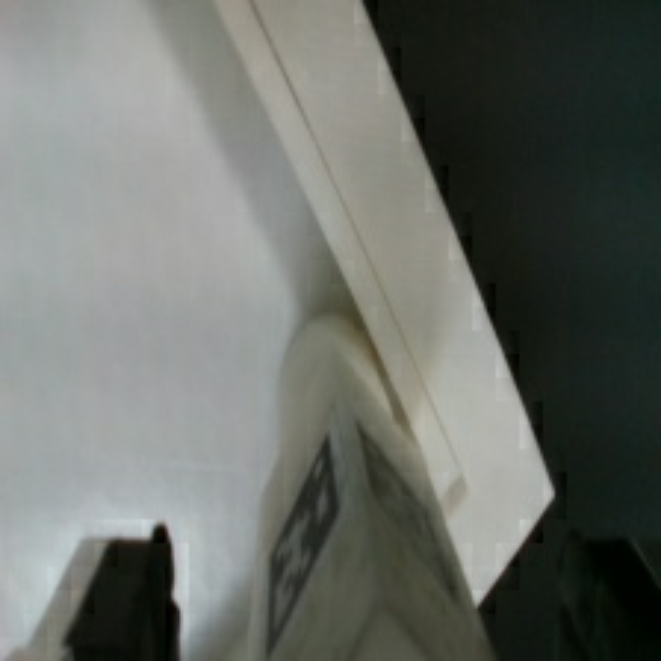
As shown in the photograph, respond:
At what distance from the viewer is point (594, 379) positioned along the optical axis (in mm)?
165

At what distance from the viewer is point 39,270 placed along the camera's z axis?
0.136 m

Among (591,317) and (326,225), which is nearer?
(326,225)

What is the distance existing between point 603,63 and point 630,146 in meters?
0.019

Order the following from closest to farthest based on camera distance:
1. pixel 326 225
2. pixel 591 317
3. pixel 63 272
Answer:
1. pixel 326 225
2. pixel 63 272
3. pixel 591 317

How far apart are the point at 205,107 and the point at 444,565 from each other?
0.097 meters

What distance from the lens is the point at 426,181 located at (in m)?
0.117

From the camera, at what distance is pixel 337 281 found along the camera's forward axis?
14.8 cm

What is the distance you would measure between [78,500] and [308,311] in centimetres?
8.0

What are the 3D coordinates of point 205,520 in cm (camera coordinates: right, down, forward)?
(-4.3, 3.6, 15.4)

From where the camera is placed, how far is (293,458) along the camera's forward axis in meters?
0.113

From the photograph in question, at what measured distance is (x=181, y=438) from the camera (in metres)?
0.149

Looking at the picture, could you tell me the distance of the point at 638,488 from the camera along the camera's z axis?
174 millimetres

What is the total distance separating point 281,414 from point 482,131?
8.0cm

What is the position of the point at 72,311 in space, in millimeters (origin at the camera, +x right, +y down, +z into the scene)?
(-78, -2, 139)

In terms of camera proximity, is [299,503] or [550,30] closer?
[299,503]

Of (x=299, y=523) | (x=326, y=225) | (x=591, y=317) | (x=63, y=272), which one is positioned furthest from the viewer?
(x=591, y=317)

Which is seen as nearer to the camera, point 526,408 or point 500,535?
point 500,535

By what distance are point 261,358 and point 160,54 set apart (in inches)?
2.27

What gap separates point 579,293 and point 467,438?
6.0 cm

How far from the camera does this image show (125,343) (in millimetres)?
143

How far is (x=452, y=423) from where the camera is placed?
0.129m

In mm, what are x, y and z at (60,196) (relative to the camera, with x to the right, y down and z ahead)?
(-79, -21, 134)
